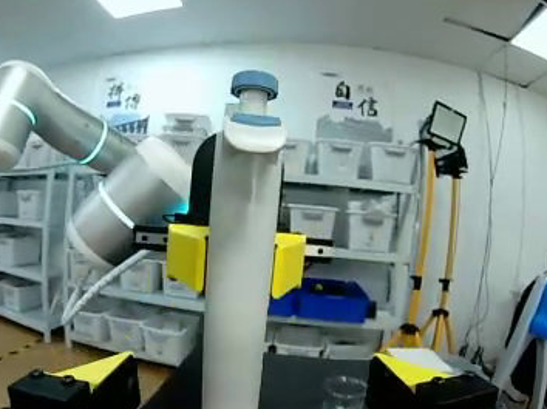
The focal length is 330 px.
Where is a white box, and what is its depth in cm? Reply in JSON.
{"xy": [312, 221], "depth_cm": 186.7}
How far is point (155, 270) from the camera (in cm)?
209.0
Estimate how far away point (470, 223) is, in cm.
218.7
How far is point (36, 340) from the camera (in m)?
2.124
